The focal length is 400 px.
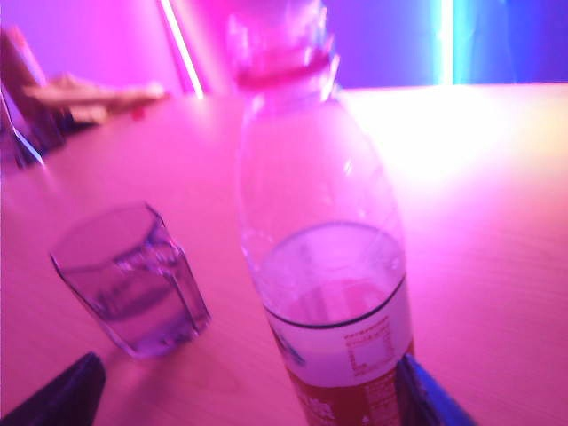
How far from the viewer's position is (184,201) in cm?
54.8

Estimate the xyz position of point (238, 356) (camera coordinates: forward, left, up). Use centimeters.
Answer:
(31.1, 3.9, -11.1)

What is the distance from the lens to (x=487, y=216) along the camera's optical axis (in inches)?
14.83

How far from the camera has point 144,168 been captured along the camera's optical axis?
684 millimetres

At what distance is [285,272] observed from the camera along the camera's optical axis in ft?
0.501

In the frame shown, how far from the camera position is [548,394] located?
0.770ft

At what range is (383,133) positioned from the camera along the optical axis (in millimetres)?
572

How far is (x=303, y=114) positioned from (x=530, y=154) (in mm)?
403

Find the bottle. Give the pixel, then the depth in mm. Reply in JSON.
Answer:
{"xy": [328, 265], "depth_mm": 148}

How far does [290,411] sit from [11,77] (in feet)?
3.349

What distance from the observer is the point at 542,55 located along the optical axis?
1549mm

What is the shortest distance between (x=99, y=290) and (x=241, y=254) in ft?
0.530

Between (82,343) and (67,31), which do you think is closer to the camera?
(82,343)

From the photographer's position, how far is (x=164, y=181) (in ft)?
2.025

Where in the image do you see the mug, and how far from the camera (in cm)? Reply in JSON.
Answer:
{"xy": [134, 280], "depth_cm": 27.7}

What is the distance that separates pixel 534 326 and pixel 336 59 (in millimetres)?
1945

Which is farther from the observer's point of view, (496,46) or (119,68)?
(119,68)

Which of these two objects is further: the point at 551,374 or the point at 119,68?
the point at 119,68

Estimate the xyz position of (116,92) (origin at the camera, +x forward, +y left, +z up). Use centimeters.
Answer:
(101.6, 43.2, 29.8)
